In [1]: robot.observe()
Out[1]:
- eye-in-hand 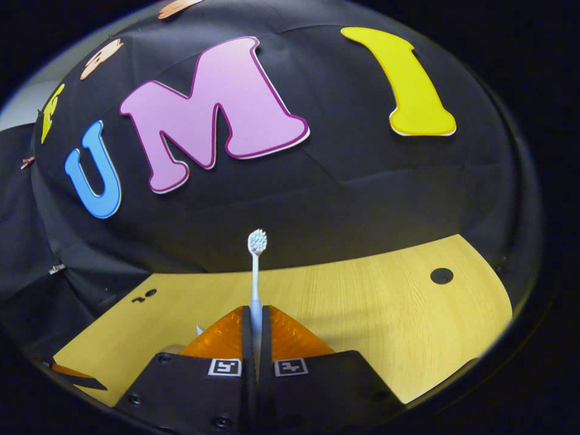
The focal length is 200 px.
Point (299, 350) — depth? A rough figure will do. 7 centimeters
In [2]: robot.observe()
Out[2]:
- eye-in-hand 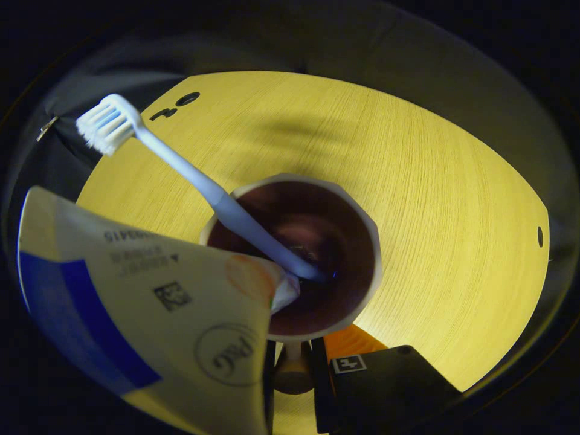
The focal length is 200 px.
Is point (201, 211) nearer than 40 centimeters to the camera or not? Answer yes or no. Yes
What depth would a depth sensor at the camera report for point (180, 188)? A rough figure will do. 20 centimeters
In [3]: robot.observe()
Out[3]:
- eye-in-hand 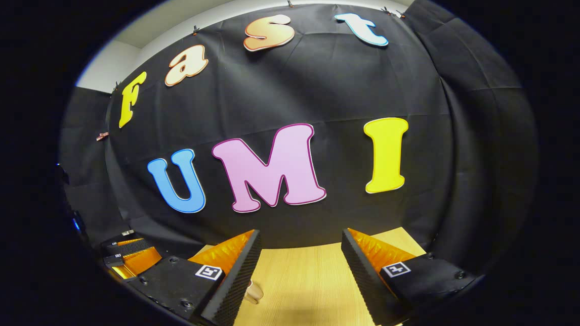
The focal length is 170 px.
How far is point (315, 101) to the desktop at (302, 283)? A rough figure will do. 72 centimeters
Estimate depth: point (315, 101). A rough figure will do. 46 centimeters
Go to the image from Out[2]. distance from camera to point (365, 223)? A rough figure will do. 8 centimeters
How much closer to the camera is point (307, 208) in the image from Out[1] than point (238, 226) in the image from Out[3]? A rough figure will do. 25 centimeters
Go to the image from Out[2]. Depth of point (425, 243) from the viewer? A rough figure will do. 16 centimeters
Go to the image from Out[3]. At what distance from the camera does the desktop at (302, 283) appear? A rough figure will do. 44 centimeters
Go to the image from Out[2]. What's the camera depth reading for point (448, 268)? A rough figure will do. 15 centimeters
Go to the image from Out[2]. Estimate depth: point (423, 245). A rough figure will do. 16 centimeters
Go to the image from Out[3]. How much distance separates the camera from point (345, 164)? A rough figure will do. 50 centimeters
